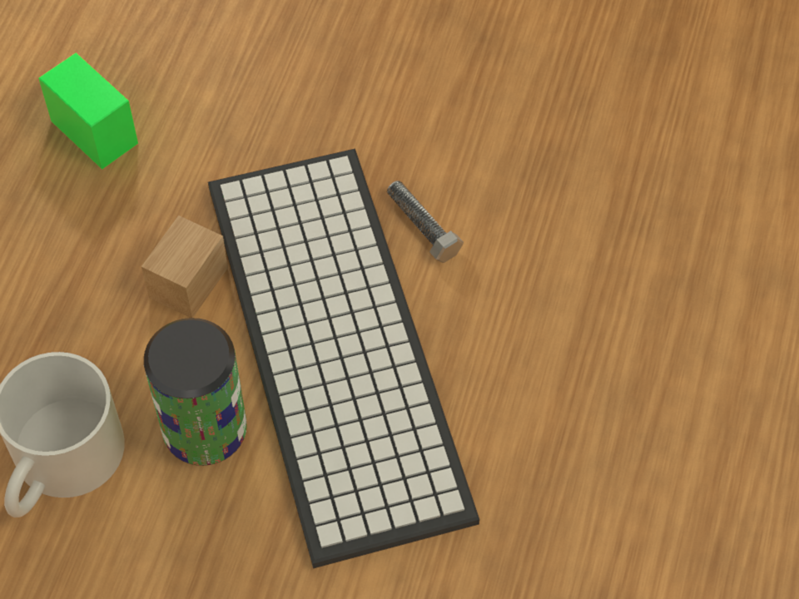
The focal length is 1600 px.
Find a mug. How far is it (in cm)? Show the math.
Pixel: (57, 420)
Endpoints: (57, 352), (66, 496)
Span in pixels = √((66 − 57)² + (496 − 352)²) = 144 px
Actual span ≈ 11.1 cm
Distance = focal length × actual span / span in pixels = 1600 × 11.1 / 144 = 123.3 cm
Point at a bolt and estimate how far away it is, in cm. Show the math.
Pixel: (425, 223)
Endpoints: (388, 188), (455, 255)
Span in pixels = √((455 − 388)² + (255 − 188)²) = 95 px
Actual span ≈ 8.3 cm
Distance = focal length × actual span / span in pixels = 1600 × 8.3 / 95 = 139.8 cm
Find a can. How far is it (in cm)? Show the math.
Pixel: (196, 390)
Endpoints: (153, 402), (239, 381)
Span in pixels = √((239 − 153)² + (402 − 381)²) = 89 px
Actual span ≈ 6.4 cm
Distance = focal length × actual span / span in pixels = 1600 × 6.4 / 89 = 115.1 cm
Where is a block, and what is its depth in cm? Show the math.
Pixel: (89, 110)
Endpoints: (48, 71), (130, 149)
Span in pixels = √((130 − 48)² + (149 − 71)²) = 113 px
Actual span ≈ 9.4 cm
Distance = focal length × actual span / span in pixels = 1600 × 9.4 / 113 = 133.1 cm
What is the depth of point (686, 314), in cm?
131.4
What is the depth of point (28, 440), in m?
1.246
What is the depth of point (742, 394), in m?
1.276
